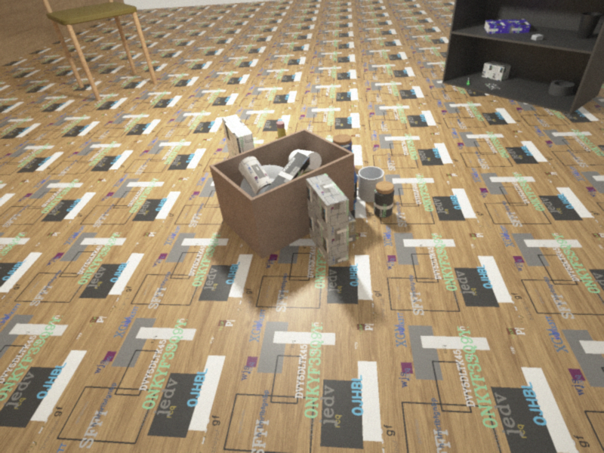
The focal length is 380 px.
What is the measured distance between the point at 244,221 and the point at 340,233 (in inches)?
11.62

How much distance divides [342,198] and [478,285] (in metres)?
0.44

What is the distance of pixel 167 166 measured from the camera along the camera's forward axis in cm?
168.9

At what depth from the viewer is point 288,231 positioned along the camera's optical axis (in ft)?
3.93

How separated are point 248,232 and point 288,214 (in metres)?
0.14

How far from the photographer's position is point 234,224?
1.26 m

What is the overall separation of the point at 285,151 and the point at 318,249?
395 millimetres

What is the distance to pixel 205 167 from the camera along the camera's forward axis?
165.5 centimetres

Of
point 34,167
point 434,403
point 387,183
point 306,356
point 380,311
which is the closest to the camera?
point 434,403

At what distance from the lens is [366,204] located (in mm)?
1368

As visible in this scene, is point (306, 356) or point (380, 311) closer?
point (306, 356)

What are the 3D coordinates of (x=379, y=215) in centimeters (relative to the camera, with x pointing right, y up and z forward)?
(26.0, 3.7, 129.2)

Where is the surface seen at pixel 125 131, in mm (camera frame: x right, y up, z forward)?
(-924, 497, 2017)

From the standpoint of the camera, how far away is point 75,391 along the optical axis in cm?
88.3

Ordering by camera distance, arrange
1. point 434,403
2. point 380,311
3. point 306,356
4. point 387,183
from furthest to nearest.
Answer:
point 387,183 → point 380,311 → point 306,356 → point 434,403

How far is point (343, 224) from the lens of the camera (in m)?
1.06

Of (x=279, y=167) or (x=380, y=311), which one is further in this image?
(x=279, y=167)

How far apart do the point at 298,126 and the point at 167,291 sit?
1.12 metres

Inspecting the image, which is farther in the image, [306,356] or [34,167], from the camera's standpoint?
[34,167]

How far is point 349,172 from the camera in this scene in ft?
4.06

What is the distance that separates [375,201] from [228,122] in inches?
23.11

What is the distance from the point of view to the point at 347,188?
127.2cm

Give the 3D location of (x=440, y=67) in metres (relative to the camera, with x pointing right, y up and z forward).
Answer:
(0.887, 1.017, 2.462)
